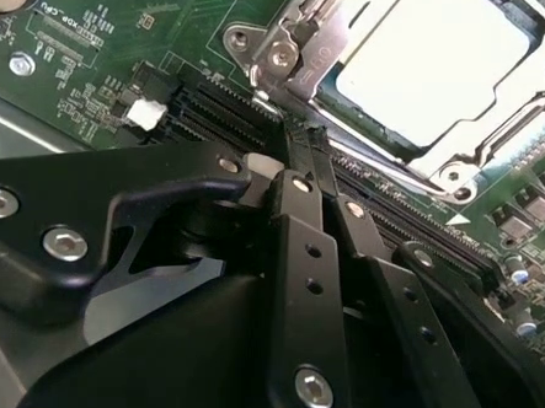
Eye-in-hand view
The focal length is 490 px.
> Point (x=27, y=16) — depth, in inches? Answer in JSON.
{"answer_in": 5.5}
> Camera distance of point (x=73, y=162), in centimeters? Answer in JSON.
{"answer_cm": 8.6}
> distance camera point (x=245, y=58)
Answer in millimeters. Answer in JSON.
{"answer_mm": 145}
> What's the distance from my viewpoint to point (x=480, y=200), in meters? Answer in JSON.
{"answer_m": 0.174}
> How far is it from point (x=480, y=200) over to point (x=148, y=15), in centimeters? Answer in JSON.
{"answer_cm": 12.8}
